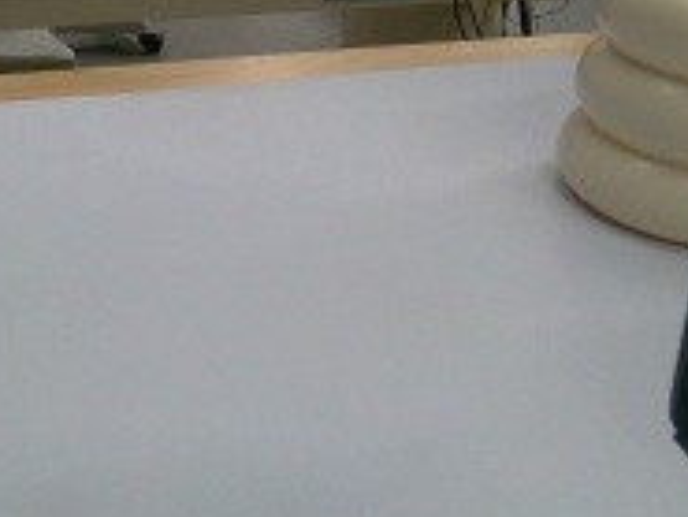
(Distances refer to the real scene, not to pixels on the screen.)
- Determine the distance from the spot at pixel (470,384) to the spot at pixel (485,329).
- 3.1 centimetres
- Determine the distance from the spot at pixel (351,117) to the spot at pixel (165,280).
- 17.6 centimetres
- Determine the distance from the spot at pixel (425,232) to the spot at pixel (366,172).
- 5.2 centimetres
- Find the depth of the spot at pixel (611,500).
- 22.6 centimetres
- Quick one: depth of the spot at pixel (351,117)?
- 42.2 centimetres
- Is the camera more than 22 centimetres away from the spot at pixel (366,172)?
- yes
